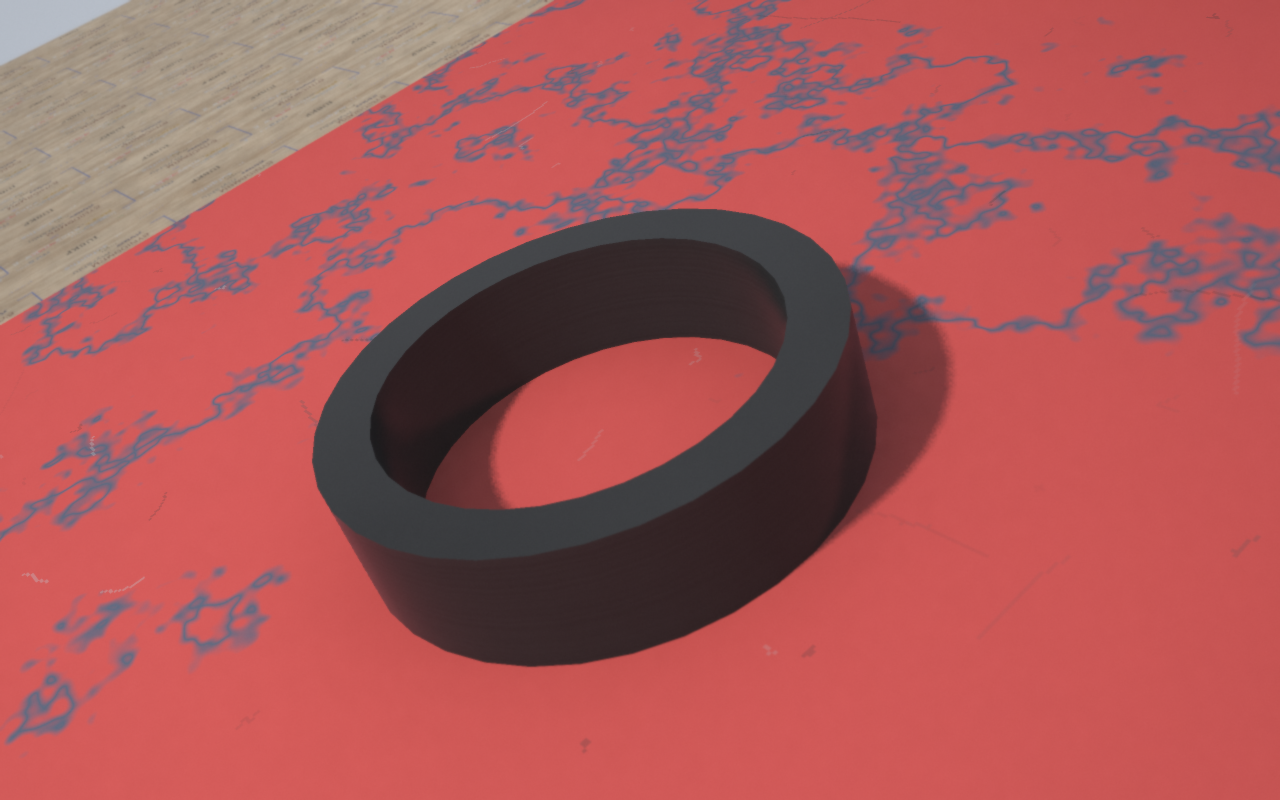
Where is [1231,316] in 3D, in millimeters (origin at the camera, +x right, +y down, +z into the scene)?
(101, -14, 222)

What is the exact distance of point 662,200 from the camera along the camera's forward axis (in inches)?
12.45

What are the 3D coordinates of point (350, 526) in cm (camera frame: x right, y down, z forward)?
(-4.6, 2.0, 20.6)

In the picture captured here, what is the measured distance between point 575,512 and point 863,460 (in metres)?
0.052

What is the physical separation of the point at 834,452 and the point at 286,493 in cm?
11.8

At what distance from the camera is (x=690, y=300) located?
0.847 ft

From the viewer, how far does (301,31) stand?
3409 mm

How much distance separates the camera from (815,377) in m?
0.202

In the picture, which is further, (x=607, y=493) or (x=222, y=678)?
(x=222, y=678)

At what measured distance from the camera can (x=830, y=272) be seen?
0.735ft

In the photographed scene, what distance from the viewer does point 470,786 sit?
189mm

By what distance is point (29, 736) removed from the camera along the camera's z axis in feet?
0.743

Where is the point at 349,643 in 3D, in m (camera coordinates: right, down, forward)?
(-0.050, 0.042, 0.221)

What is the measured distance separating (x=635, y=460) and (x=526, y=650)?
0.049 meters

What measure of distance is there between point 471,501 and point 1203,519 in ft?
0.413

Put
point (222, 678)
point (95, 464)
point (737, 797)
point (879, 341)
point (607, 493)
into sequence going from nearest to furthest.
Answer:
point (737, 797) < point (607, 493) < point (222, 678) < point (879, 341) < point (95, 464)

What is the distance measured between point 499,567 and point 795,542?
0.152 feet

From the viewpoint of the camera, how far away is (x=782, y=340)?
24.2 centimetres

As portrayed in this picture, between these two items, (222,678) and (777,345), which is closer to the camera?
(222,678)

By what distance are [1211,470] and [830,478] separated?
0.187ft

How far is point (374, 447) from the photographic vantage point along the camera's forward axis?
226mm

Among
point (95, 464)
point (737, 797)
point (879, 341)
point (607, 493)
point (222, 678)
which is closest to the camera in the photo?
point (737, 797)
